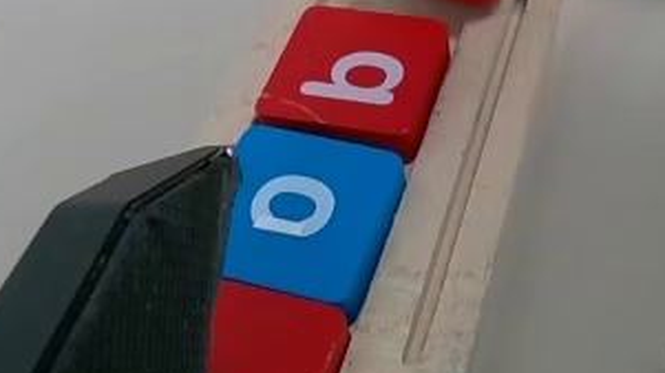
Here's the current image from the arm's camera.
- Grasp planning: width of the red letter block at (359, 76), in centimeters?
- 3.1 cm
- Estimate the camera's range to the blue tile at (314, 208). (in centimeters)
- 14.7 cm
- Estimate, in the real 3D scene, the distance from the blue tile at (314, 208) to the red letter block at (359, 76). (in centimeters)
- 3.1 cm
